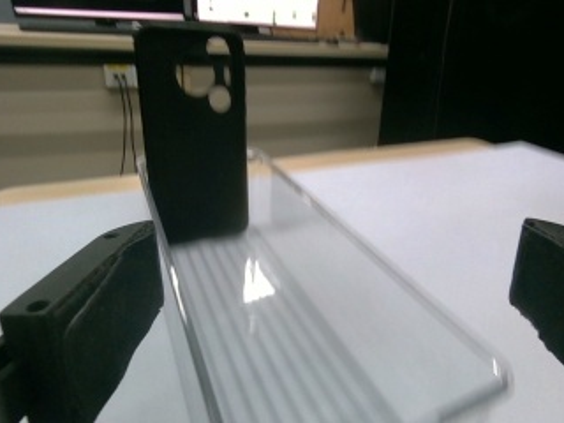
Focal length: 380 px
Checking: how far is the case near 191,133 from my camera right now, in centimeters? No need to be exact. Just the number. 29
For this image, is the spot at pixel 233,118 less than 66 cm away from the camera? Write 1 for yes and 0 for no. 1
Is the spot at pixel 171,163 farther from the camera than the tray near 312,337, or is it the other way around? spot at pixel 171,163
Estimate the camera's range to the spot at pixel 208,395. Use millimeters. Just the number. 110
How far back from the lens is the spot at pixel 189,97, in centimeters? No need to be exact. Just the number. 28
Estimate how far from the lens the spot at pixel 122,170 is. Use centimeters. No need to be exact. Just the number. 146
